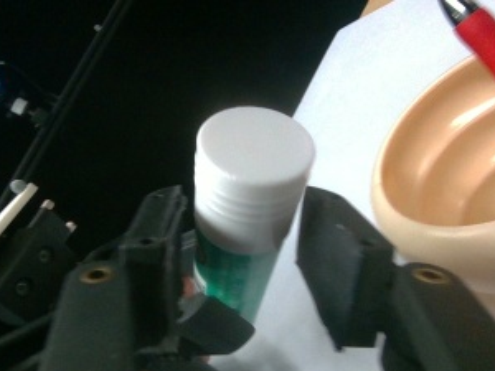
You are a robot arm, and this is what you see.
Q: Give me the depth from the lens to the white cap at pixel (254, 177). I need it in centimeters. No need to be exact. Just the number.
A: 7
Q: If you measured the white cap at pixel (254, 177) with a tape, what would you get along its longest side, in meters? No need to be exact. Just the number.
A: 0.04
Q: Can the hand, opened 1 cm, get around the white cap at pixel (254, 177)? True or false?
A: false
